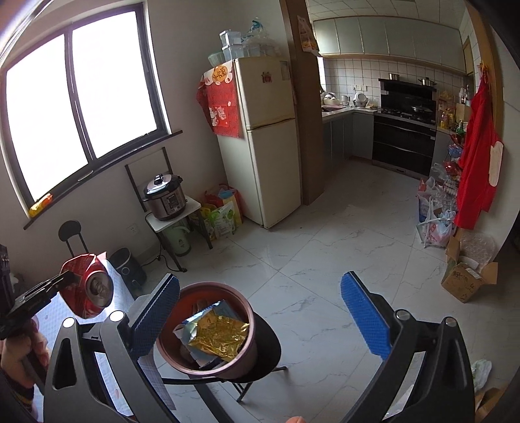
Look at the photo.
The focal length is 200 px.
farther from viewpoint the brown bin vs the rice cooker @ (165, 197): the rice cooker
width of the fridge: 24.9 inches
